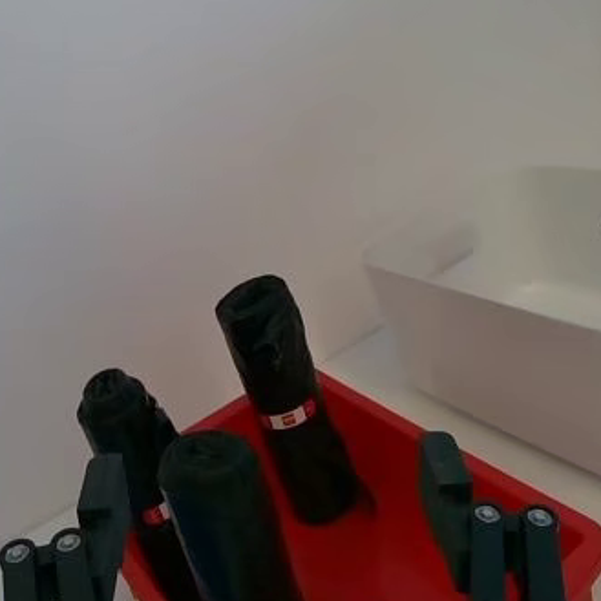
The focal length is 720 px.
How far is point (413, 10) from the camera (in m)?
0.617
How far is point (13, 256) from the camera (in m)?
0.491
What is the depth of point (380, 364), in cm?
61.1
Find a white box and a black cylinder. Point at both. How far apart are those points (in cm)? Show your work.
White box: pixel (545, 333), depth ≈ 39.9 cm
Black cylinder: pixel (262, 322), depth ≈ 39.4 cm
Difference in the image plane ≈ 15.8 cm
Depth difference = 39.9 − 39.4 = 0.5 cm
Distance = √(difference in the image plane² + depth difference²) = √(15.8² + 0.5²) = 15.8 cm
